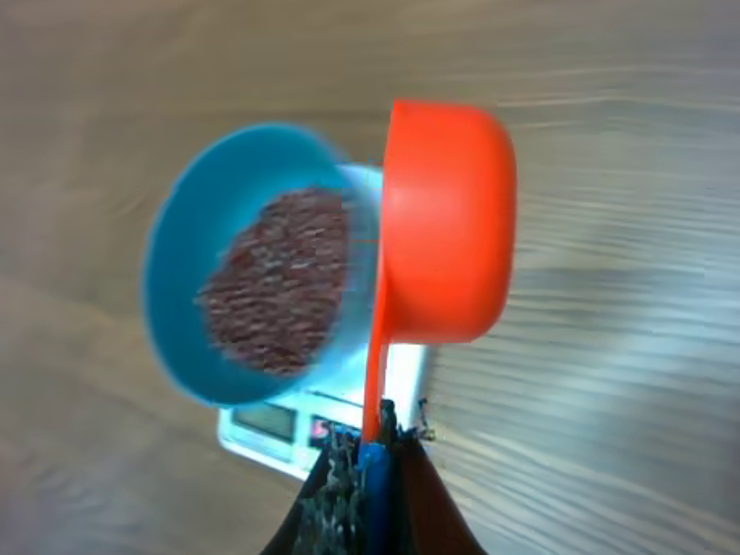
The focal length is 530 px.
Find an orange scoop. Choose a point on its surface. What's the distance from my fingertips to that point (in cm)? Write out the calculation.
Where the fingertips would meet: pixel (388, 462), depth ~ 9.5 cm
Orange scoop: pixel (446, 224), depth ~ 10.9 cm
Forward = object depth - fingertip depth = 10.9 - 9.5 = 1.4 cm
Right of the fingertips ~ 1.2 cm
Down from the fingertips ~ -4.4 cm
Straight-line distance = sqrt(forward**2 + right**2 + down**2) = sqrt(1.4**2 + 1.2**2 + (-4.4)**2) = 4.8 cm
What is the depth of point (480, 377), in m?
0.33
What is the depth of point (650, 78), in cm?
31.8
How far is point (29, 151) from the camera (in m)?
0.64
